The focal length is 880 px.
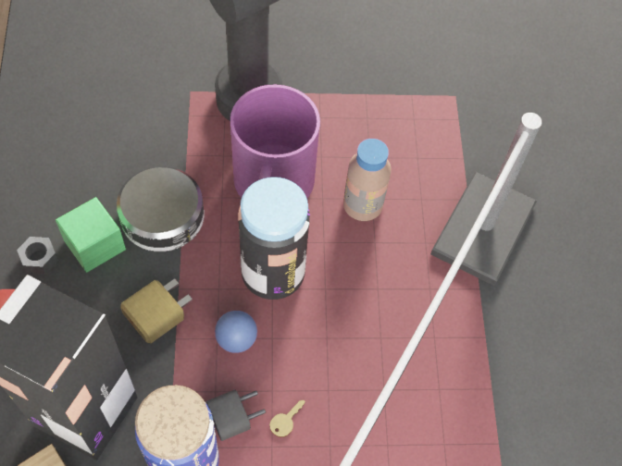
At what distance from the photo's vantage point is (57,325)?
646 millimetres

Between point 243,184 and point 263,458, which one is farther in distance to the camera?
point 243,184

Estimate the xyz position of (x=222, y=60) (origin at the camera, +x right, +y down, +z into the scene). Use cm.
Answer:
(-10.2, -19.9, 101.8)

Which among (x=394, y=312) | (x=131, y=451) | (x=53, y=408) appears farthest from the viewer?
(x=394, y=312)

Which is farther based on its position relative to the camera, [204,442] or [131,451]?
[131,451]

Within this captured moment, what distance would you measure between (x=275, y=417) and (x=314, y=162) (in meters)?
0.26

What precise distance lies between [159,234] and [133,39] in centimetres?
28.5

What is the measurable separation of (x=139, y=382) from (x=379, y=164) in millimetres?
307

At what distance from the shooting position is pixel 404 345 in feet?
2.81

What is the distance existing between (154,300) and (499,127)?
0.43m

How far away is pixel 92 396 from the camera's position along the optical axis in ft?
2.31

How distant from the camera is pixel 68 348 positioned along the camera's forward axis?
0.64 meters

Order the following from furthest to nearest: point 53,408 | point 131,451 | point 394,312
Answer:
point 394,312 > point 131,451 > point 53,408

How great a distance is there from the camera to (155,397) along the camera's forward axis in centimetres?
68.8

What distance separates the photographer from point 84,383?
0.68 m

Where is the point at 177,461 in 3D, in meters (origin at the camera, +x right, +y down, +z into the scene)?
(-0.103, 0.177, 0.683)

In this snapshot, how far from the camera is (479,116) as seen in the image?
3.271 feet

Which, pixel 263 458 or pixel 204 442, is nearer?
pixel 204 442

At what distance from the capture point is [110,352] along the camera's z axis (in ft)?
2.29

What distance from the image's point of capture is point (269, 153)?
954 millimetres

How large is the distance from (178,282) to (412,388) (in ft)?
0.82

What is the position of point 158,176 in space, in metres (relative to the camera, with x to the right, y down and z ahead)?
(-0.154, -0.058, 0.897)

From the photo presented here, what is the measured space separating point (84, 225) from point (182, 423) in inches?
10.37
